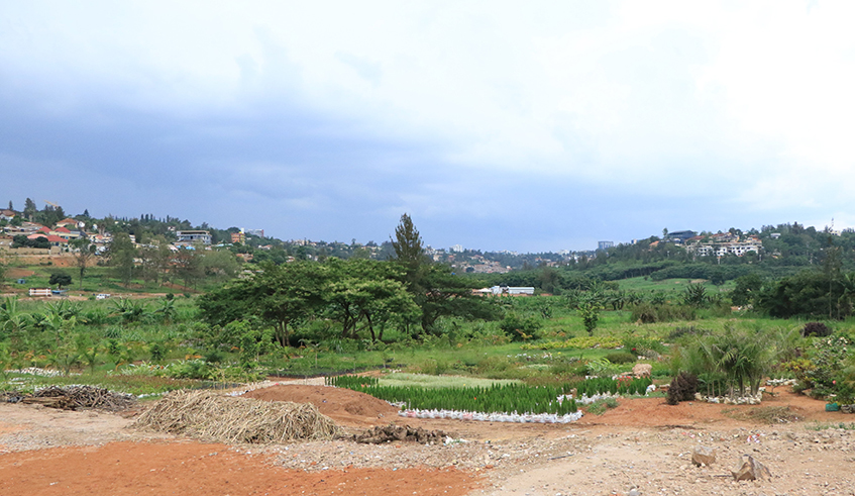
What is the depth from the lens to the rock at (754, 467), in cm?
542.6
